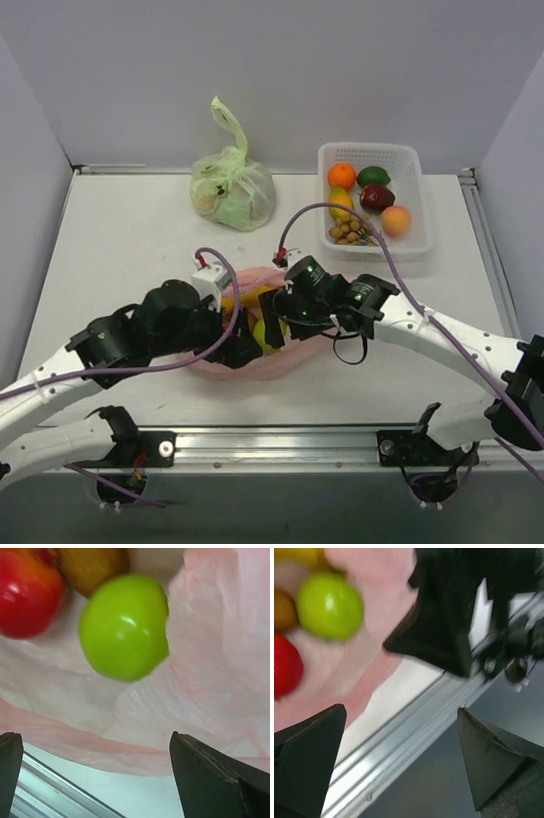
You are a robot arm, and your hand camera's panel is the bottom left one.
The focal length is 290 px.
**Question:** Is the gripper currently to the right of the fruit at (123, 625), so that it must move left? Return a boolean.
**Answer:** false

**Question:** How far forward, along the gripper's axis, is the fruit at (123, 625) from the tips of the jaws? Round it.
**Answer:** 8 cm

